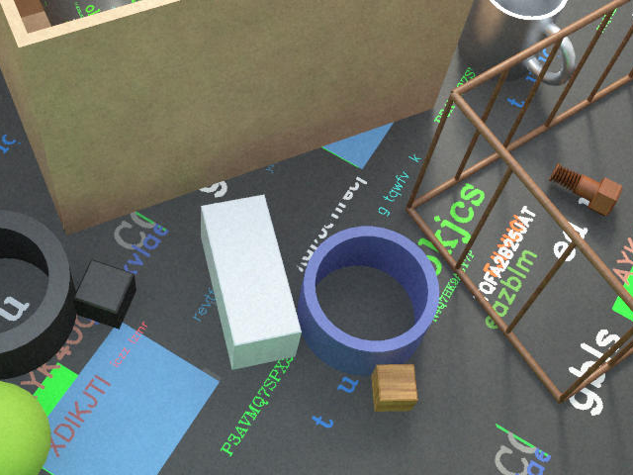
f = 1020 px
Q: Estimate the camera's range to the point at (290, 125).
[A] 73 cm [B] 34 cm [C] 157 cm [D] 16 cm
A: [A] 73 cm
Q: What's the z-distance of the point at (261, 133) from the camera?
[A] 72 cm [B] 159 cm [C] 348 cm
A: [A] 72 cm
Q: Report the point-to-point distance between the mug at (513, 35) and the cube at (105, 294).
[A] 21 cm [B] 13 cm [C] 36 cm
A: [C] 36 cm
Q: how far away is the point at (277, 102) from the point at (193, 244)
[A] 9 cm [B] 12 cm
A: [B] 12 cm
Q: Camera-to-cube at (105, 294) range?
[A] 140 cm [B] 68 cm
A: [B] 68 cm
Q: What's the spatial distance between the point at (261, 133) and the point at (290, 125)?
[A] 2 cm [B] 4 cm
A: [A] 2 cm
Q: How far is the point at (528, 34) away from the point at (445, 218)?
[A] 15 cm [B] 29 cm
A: [A] 15 cm
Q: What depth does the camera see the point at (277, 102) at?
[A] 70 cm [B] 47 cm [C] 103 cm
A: [A] 70 cm
